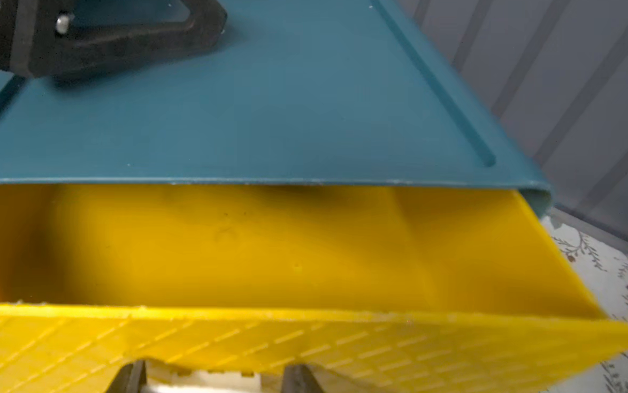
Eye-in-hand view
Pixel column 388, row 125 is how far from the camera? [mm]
~128 mm
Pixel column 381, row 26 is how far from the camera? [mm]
~178 mm
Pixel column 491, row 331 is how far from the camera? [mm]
~87 mm
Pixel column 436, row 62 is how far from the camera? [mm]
~153 mm
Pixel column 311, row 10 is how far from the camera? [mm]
~183 mm
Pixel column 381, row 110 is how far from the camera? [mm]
~133 mm
